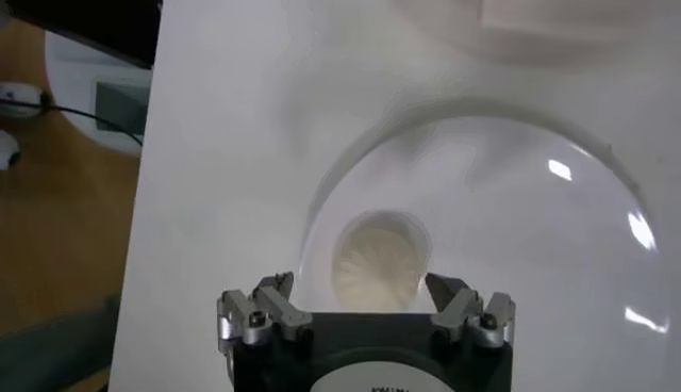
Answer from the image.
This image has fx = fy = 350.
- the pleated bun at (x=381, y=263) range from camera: 29.0 cm
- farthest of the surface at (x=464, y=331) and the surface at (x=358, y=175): the surface at (x=358, y=175)
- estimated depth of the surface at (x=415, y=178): 32.3 cm
